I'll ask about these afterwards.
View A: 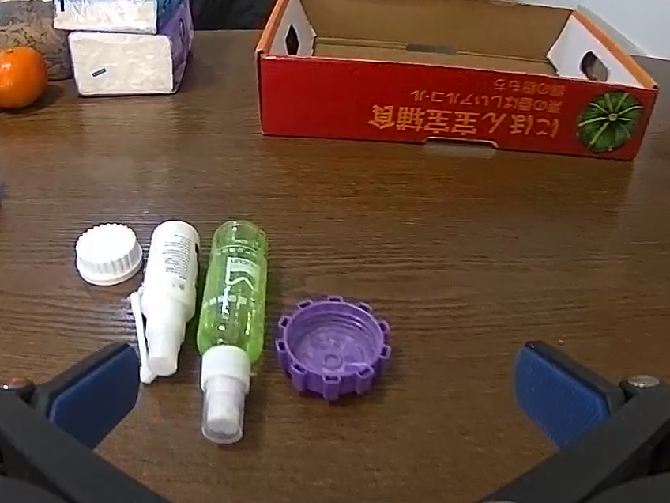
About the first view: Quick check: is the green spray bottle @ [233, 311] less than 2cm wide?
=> no
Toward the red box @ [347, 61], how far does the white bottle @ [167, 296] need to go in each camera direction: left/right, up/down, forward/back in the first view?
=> 9.5cm right / 15.2cm up / 14.5cm forward
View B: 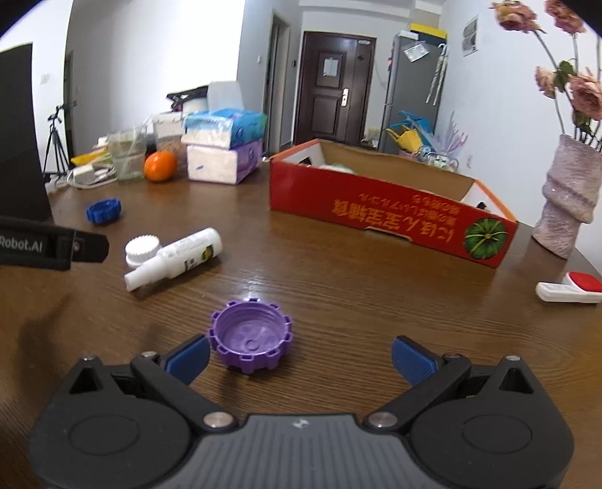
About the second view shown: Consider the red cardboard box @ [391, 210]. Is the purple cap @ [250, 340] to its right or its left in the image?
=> left
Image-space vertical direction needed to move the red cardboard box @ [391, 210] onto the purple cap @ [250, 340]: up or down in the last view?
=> down
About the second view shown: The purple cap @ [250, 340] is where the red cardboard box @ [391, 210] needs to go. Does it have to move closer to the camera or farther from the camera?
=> closer
